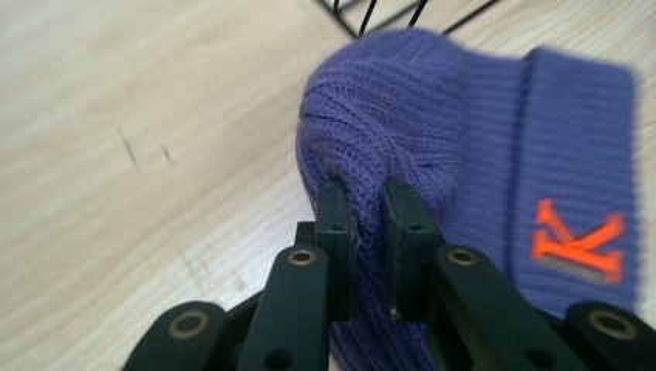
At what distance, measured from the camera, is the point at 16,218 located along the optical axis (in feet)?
0.713

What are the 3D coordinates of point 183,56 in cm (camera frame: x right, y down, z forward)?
(-10.6, -9.5, 24.5)

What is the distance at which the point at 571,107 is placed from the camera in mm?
196

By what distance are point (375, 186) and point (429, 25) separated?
18.7 centimetres

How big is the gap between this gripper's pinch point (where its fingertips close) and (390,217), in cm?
2.7

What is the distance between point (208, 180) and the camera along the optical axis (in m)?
0.214

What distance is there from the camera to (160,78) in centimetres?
24.1

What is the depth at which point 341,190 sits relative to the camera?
0.097 metres

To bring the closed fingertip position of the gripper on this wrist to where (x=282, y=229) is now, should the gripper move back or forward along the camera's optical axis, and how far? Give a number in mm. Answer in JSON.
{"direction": "forward", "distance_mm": 87}

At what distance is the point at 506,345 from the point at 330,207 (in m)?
0.051

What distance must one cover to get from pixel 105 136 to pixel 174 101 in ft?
0.172

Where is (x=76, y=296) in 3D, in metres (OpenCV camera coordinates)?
(-0.150, 0.066, 0.199)

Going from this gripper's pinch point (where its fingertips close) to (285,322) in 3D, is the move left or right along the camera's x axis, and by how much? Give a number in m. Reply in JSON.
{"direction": "left", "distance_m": 0.016}

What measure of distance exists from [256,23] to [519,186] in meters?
0.210

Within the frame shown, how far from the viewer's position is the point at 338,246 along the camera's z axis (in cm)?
7.8

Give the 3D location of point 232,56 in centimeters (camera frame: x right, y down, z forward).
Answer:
(-6.9, -9.3, 24.1)

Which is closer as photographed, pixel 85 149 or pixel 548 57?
pixel 548 57

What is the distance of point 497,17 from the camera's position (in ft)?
0.764

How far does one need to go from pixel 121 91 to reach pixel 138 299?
14.7 cm

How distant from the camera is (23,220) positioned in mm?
216

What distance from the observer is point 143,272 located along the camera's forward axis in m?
0.200

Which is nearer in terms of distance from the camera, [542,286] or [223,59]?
[542,286]

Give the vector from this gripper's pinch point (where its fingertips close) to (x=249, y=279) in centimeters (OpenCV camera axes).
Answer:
(-5.5, 4.6, 8.0)

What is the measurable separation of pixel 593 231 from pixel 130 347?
0.859 feet

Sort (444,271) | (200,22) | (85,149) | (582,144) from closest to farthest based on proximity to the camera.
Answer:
(444,271)
(582,144)
(85,149)
(200,22)

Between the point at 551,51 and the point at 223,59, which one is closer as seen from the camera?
the point at 551,51

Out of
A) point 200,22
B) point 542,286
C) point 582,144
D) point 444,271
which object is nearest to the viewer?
point 444,271
